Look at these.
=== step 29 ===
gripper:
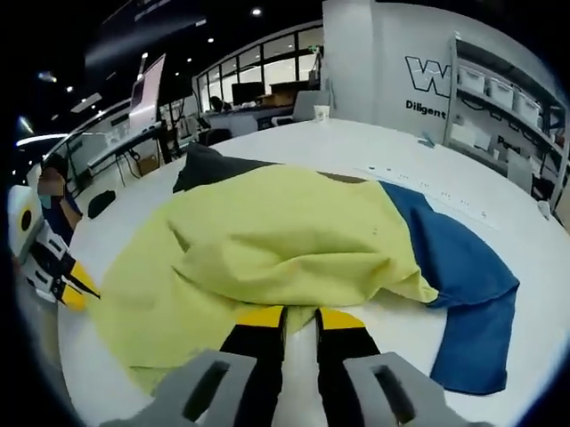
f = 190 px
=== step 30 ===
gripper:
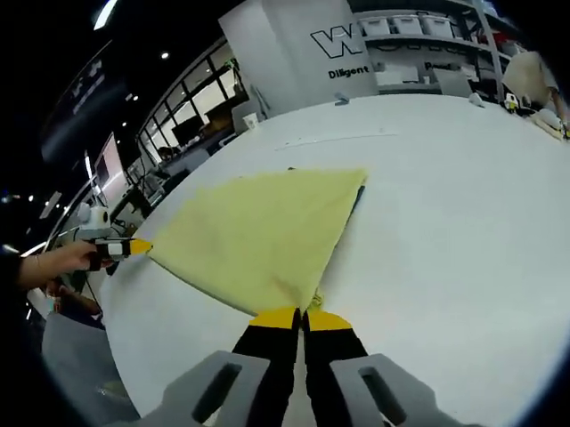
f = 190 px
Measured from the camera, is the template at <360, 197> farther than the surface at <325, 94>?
No
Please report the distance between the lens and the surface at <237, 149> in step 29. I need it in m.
0.456
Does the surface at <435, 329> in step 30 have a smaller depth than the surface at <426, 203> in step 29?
Yes
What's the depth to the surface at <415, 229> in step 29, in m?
0.174
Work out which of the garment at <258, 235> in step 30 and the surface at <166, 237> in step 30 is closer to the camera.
garment at <258, 235> in step 30
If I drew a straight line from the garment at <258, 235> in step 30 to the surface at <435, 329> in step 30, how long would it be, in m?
0.185
